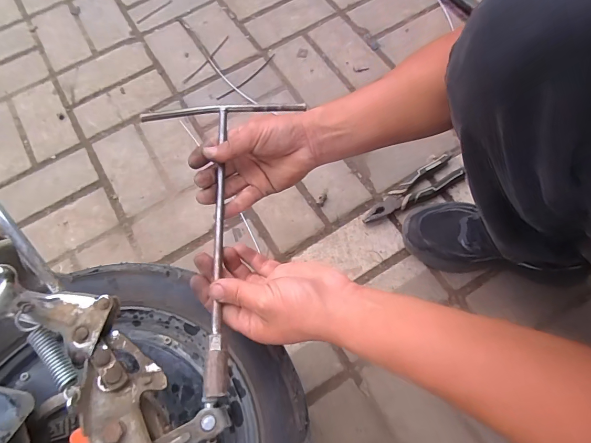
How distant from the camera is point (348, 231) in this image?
0.60 meters

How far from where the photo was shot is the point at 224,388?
0.29 meters

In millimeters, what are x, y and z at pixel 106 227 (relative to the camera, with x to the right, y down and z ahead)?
(-332, 10, 611)

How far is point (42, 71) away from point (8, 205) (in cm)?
31.3

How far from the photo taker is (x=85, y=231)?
607 mm

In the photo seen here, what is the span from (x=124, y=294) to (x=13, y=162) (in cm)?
51.3

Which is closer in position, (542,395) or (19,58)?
(542,395)

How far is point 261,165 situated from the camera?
0.38 m

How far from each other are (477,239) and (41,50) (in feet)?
3.05

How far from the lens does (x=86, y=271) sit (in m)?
0.36

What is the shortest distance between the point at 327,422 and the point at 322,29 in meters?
0.74

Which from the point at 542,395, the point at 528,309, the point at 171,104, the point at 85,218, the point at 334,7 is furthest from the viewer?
the point at 334,7

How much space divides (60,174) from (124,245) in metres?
0.19

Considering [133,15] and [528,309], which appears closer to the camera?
[528,309]

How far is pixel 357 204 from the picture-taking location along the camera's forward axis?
0.61m

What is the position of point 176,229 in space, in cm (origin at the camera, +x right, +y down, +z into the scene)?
(-20.7, 1.4, 60.5)

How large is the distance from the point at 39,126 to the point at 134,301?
21.62 inches

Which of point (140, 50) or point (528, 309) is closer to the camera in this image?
point (528, 309)

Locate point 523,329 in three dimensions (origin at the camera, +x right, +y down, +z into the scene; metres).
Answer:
(0.168, 0.080, 0.262)

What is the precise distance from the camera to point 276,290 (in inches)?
11.30

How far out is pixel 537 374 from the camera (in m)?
0.23

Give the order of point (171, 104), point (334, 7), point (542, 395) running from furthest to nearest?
point (334, 7) → point (171, 104) → point (542, 395)

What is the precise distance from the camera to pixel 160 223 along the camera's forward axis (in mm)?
612
